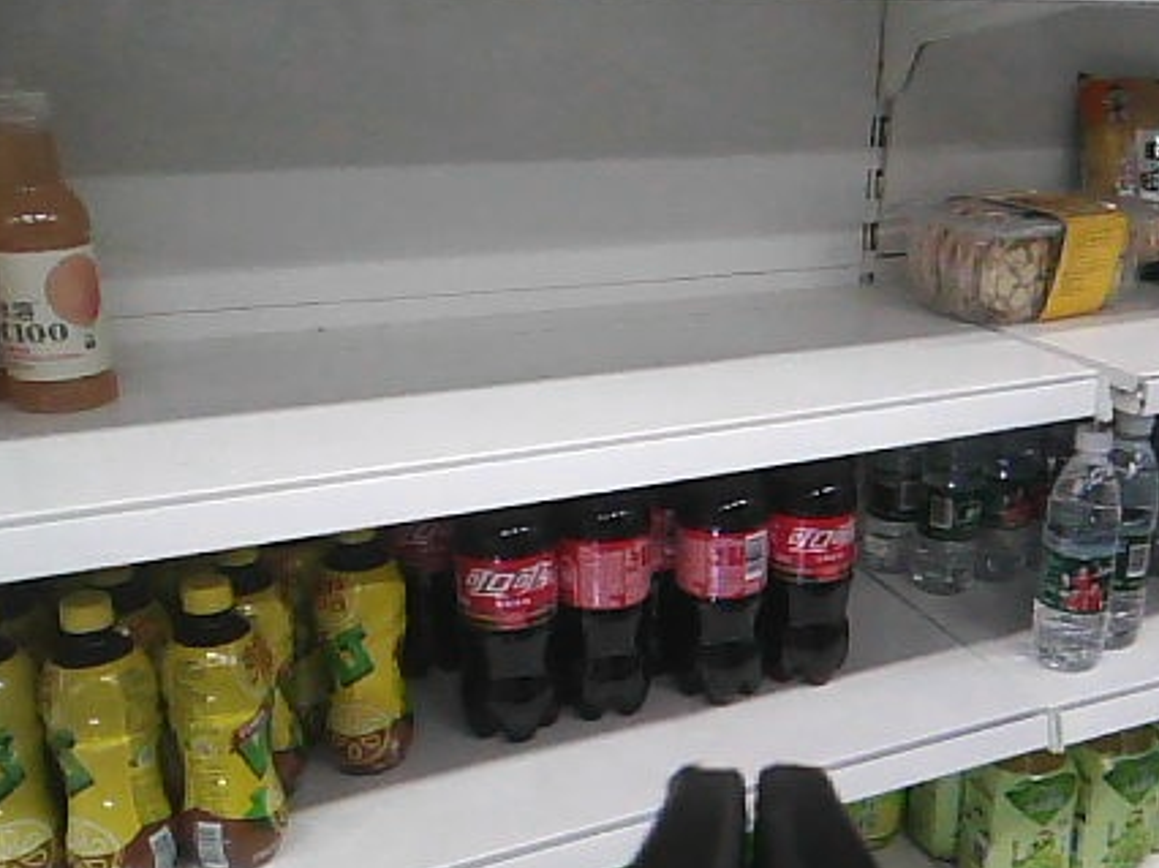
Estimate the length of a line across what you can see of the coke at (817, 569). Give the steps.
Actual span ~ 7.0 cm
Opposite edges: (771, 567), (852, 572)
Apparent span = sqrt((852 - 771)**2 + (572 - 567)**2) = 81 px
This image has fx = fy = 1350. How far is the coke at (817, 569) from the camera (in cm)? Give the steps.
Distance = focal length * actual span / apparent span = 1350 * 7.0 / 81 = 116.7 cm
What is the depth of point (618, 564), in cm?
104.2
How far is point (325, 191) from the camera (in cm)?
105.0
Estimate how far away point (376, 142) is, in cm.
105.5
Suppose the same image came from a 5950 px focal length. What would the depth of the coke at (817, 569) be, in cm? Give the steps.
Distance = focal length * actual span / apparent span = 5950 * 7.0 / 81 = 514.2 cm
